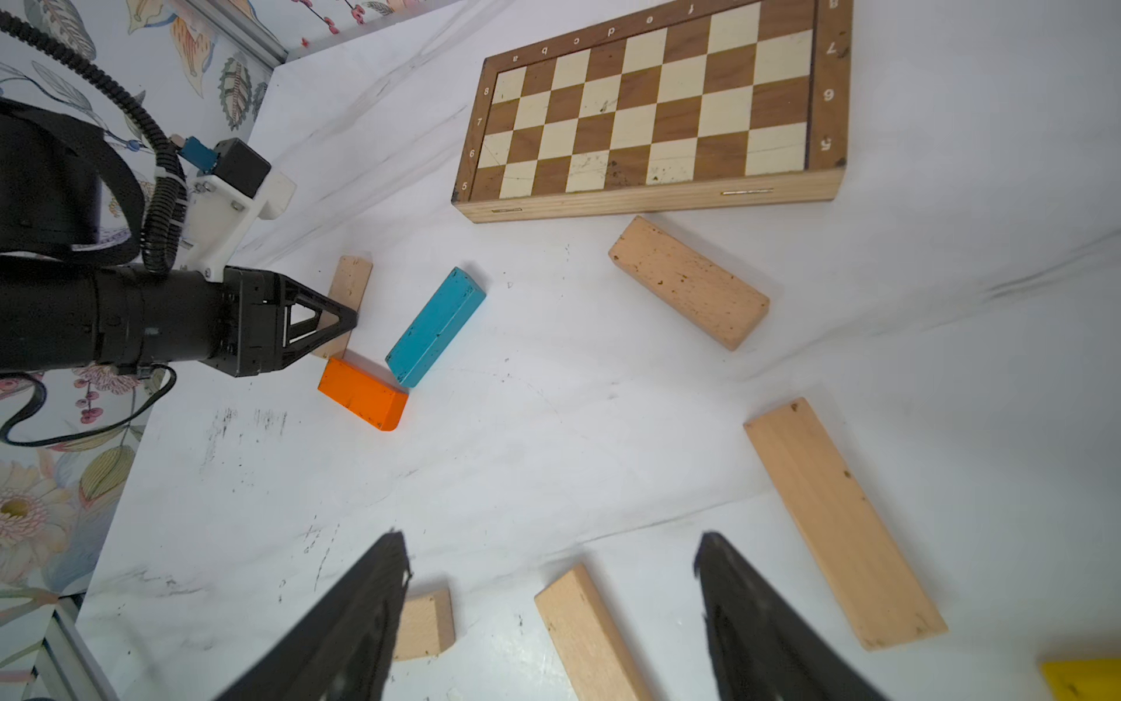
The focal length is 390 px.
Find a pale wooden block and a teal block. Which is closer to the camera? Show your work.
Pale wooden block: pixel (893, 614), depth ≈ 15.2 cm
Teal block: pixel (461, 295), depth ≈ 28.7 cm
Depths: 15.2 < 28.7
Closer to the camera: pale wooden block
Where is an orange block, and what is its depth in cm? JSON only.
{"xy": [348, 385], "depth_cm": 31.8}
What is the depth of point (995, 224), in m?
0.177
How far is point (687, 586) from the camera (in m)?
0.196
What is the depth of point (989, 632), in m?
0.150
